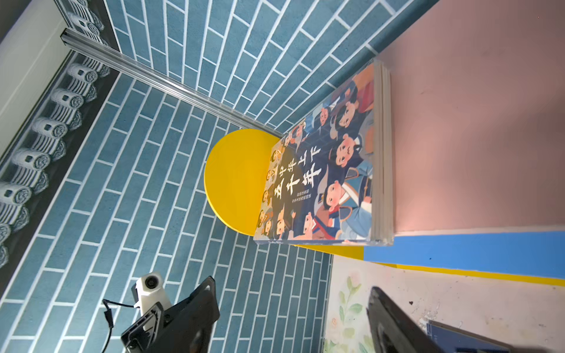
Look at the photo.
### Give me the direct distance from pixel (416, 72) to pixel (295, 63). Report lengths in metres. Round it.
Somewhere around 0.36 metres.

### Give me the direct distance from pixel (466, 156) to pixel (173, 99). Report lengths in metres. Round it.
Somewhere around 0.74 metres.

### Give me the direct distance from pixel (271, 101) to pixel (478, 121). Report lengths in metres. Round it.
Somewhere around 0.55 metres.

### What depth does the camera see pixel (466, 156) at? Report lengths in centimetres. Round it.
Roughly 13 centimetres from the viewpoint.

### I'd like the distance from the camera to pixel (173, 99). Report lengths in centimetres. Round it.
The camera is 64 centimetres from pixel (173, 99).

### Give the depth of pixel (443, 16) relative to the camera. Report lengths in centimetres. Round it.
18 centimetres, roughly.

